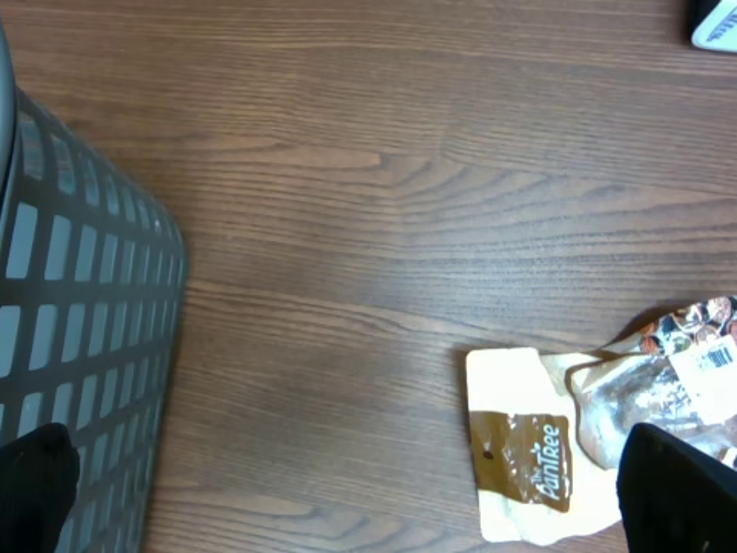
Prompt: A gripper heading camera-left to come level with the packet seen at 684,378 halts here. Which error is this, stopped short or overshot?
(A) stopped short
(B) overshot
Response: B

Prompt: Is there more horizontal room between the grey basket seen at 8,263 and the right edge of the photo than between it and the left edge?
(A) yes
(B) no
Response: A

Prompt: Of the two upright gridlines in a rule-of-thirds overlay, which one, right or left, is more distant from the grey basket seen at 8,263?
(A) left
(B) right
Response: B

